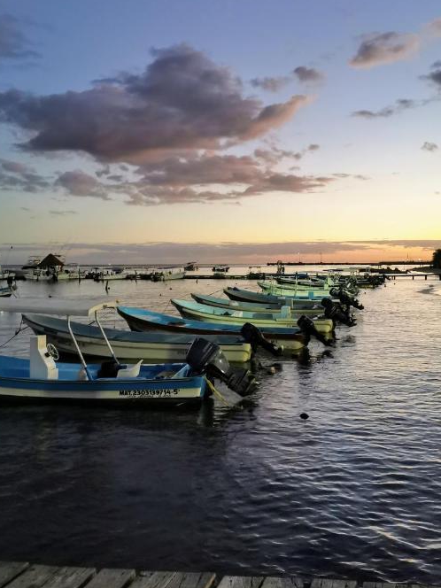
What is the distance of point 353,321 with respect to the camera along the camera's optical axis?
38030 millimetres

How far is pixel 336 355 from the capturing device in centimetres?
2646

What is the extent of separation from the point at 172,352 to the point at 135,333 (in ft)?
6.41

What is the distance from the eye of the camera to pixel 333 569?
7.54m

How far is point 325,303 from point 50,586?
3232 cm

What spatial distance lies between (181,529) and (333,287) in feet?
196

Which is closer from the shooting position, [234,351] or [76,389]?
[76,389]

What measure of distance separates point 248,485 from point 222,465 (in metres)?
1.30

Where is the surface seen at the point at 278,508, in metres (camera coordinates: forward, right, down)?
(9.54, 1.02, 3.76)

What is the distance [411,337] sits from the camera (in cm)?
3171

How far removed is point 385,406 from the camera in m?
16.4

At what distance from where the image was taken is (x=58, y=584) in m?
5.14

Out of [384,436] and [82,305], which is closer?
[384,436]

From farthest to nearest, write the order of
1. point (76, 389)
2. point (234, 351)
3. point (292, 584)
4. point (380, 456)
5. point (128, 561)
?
point (234, 351)
point (76, 389)
point (380, 456)
point (128, 561)
point (292, 584)

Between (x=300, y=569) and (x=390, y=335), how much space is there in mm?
27457

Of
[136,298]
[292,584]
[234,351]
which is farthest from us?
[136,298]

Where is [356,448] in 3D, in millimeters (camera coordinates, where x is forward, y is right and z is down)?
(12536, 3148, 3578)

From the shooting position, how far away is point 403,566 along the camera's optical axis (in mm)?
7608

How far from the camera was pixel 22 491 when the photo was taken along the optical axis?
10505mm

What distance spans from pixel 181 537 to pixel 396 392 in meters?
11.6

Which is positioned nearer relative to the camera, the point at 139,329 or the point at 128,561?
the point at 128,561

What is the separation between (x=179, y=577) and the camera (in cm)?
525

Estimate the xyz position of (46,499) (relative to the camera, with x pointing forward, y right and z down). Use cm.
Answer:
(1011, -320, 380)
